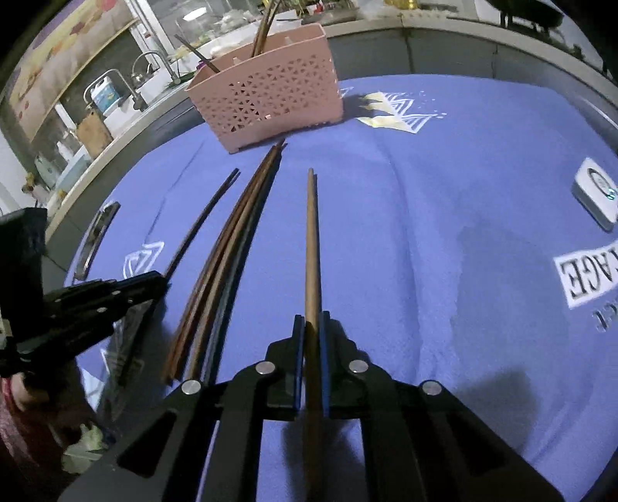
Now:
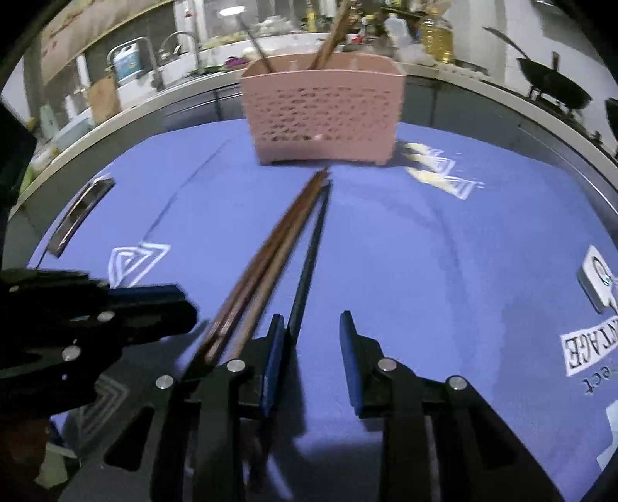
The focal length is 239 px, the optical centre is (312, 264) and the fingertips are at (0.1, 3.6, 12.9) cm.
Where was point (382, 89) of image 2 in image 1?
[308, 55]
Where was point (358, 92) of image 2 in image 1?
[287, 66]
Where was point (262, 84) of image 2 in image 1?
[207, 88]
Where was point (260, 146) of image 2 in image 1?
[223, 139]
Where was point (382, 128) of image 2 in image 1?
[322, 89]
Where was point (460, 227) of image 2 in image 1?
[411, 162]
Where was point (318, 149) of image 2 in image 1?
[273, 126]
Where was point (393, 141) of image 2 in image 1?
[338, 97]
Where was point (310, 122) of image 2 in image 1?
[257, 105]
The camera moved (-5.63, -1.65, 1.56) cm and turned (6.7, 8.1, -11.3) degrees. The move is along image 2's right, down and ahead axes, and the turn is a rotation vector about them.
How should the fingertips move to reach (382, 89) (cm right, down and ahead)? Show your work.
Match in image 1: (308, 55)
Lens distortion: too large to triangulate
Depth ~ 17.0 cm
Right of the camera ~ 6.6 cm
Down from the camera ~ -16.3 cm
From the fingertips = (right, down, depth) - fingertips = (6.6, -16.3, 17.0) - (0.1, 3.6, 12.9) = (6.5, -19.9, 4.1) cm
Between the fingers? no
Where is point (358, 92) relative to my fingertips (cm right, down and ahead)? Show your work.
Match in image 1: (287, 66)
Lens distortion: too large to triangulate
Depth ~ 17.6 cm
Right of the camera ~ 4.3 cm
Down from the camera ~ -15.9 cm
From the fingertips = (right, down, depth) - fingertips = (4.3, -15.9, 17.6) - (0.1, 3.6, 12.9) = (4.2, -19.5, 4.7) cm
Between the fingers? no
